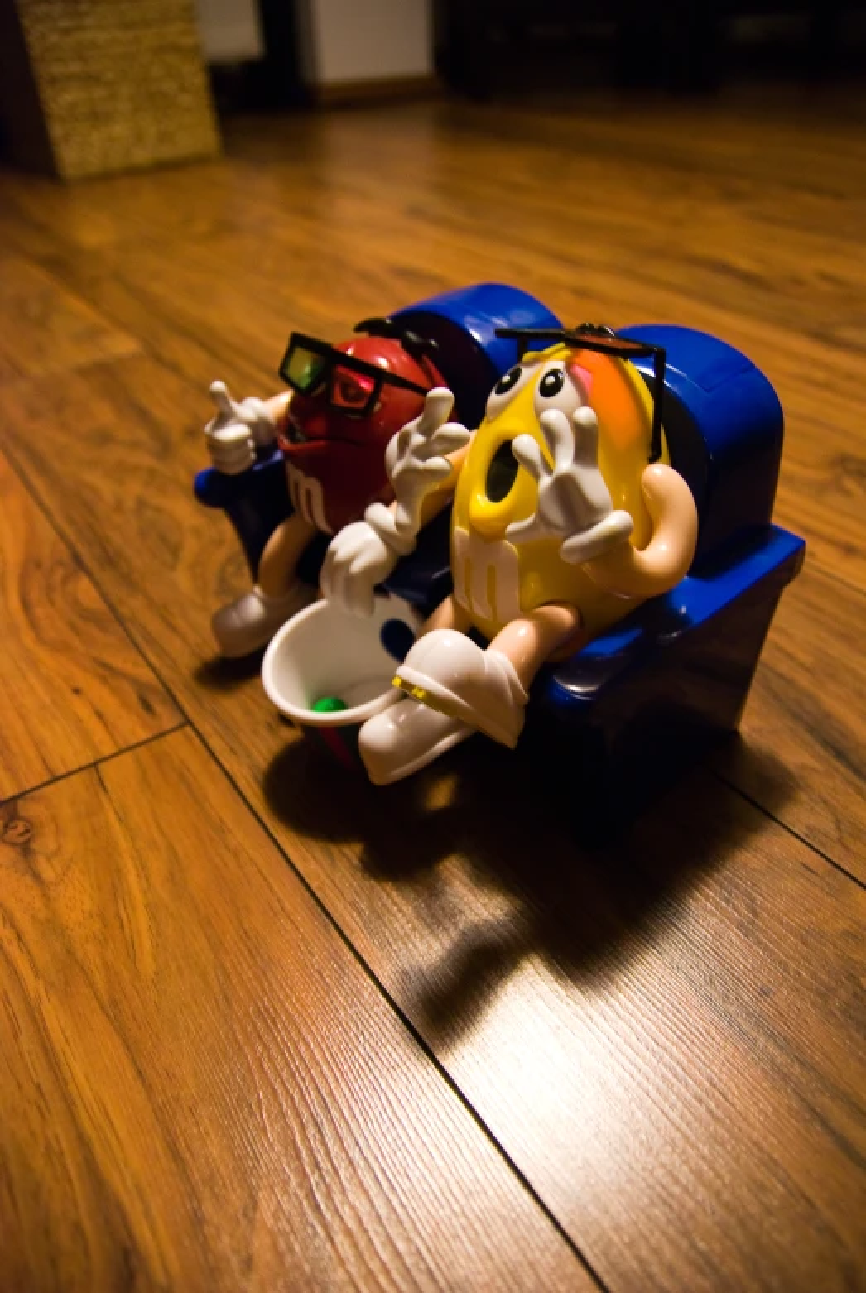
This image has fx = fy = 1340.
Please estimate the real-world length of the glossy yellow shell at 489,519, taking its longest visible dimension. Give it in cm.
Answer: Roughly 9.6 cm at its longest.
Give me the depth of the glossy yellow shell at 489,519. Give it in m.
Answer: Approximately 0.423 m.
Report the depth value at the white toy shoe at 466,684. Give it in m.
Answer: About 0.401 m from the camera.
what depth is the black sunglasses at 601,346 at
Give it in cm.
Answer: Somewhere near 41.0 cm.
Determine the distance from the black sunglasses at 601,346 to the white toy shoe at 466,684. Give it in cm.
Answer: ~11.2 cm
